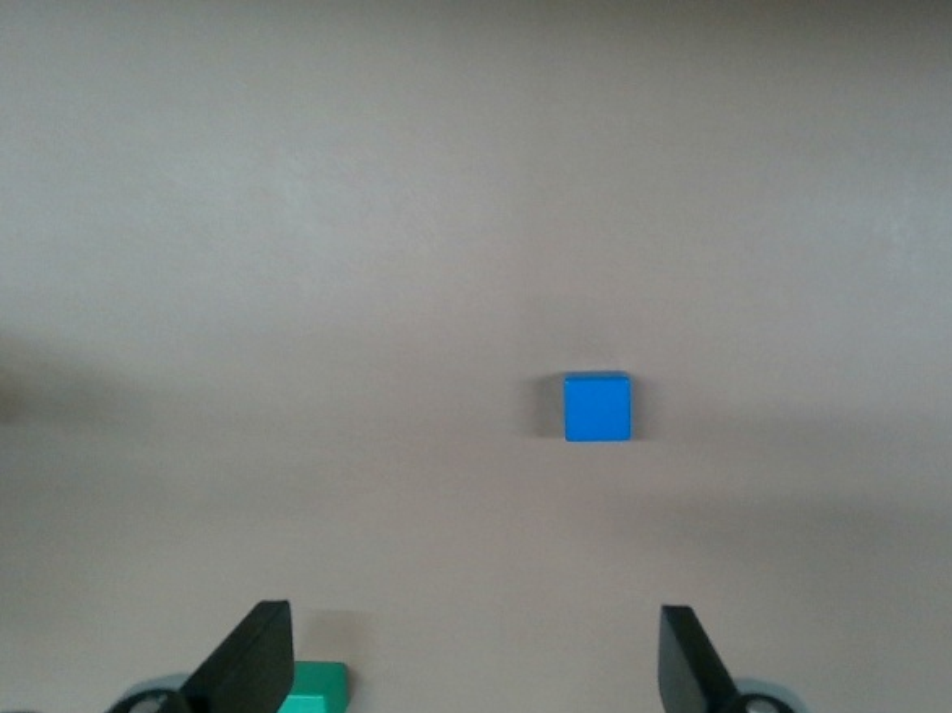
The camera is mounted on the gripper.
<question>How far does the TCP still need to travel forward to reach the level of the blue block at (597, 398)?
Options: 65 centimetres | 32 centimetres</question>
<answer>32 centimetres</answer>
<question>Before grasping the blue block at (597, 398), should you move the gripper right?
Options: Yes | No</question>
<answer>Yes</answer>
